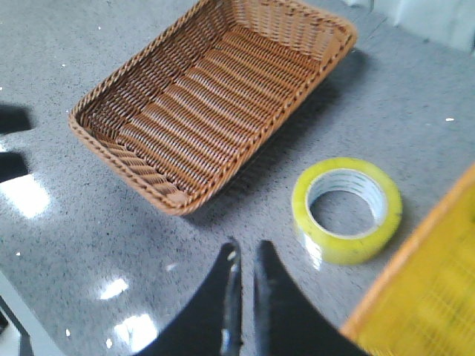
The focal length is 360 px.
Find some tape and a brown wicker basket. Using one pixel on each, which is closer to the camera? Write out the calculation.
Tape: at (349, 174), depth ≈ 41.2 cm
Brown wicker basket: at (179, 118), depth ≈ 52.5 cm
Compare the depths: 41.2 < 52.5
Closer to the camera: tape
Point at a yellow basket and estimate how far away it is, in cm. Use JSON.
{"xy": [416, 311], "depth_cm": 35.4}
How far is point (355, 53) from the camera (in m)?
0.54
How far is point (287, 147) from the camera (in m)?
0.48
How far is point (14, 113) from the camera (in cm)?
28.7
